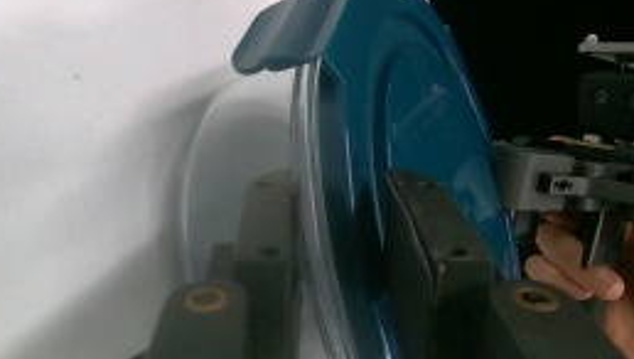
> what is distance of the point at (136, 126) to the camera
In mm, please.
~150 millimetres.
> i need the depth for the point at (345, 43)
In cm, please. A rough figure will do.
~12 centimetres.
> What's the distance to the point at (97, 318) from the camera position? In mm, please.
~127 millimetres.
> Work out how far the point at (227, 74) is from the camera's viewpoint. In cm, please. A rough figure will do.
~19 centimetres.
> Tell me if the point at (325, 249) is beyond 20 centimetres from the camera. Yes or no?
No.
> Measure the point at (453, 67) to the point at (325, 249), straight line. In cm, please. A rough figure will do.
~13 centimetres.
